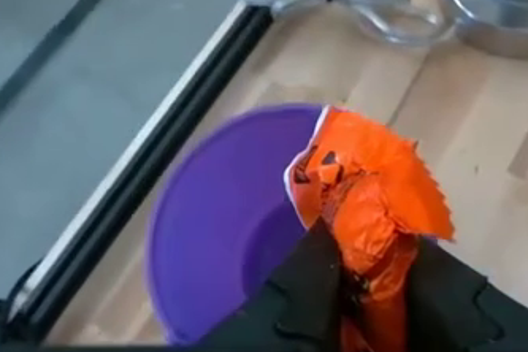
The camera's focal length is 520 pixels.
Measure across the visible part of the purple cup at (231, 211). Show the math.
True size ≈ 13.3 cm
Endpoints: (153, 300), (321, 111)
Size in pixels = √((321 − 153)² + (300 − 111)²) = 253 px
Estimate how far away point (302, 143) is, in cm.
31.8
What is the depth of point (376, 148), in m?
0.10
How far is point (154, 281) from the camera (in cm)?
26.3
